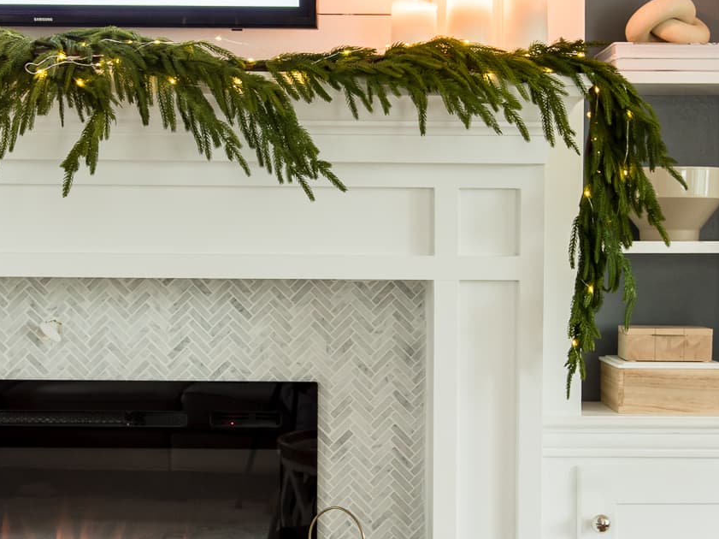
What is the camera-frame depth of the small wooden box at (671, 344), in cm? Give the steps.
Edges: (617, 344), (713, 345)
True span parallel to the image plane: about 20.1 cm
Apparent span = sqrt((713 - 617)^2 + (345 - 344)^2) = 96 px
Focal length: about 1100 px
Depth = focal length * true span / apparent span = 1100 * 20.1 / 96 = 230.3 cm
